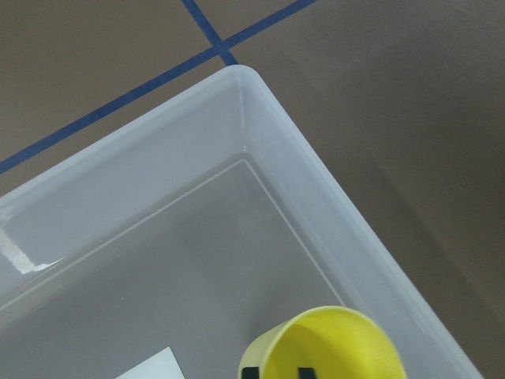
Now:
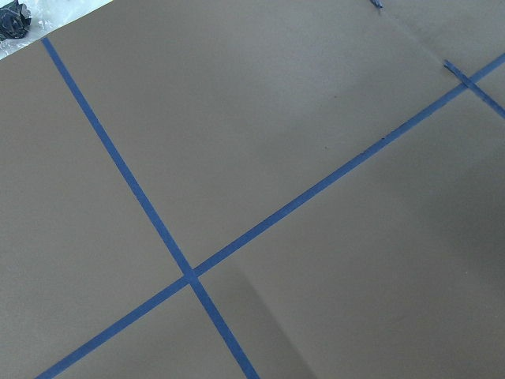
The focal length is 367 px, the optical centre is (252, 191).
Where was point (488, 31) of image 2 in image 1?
out of view
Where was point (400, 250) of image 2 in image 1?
[464, 31]
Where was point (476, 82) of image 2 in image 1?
out of view
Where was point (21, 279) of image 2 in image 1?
[22, 45]
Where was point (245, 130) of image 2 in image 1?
out of view
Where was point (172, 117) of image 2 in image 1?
out of view
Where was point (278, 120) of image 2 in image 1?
out of view
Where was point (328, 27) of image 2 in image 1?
out of view
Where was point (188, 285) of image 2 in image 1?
[218, 56]
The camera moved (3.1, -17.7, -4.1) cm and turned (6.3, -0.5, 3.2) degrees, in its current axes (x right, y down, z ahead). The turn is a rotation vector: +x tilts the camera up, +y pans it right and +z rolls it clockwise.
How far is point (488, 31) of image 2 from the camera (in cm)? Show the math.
In image 1: out of view, so can't triangulate
Estimated depth ≈ 47.4 cm
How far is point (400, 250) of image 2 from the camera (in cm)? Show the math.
In image 1: (464, 31)
Lens distortion: small
Without the rotation = (464, 31) rotated by (-6.3, 0.5, -3.2) degrees = (451, 65)
Shift in y = 65 - 250 = -185 px
Pixels from centre = 65 - 191 = -126 px
Depth = (focal length * move down - pixels from centre * move ahead) / shift = (367 * (-17.7) - (-126) * (-4.1)) / (-185) = (-6495.9 - 516.6) / (-185) = -7012.5 / (-185) = 37.9 cm
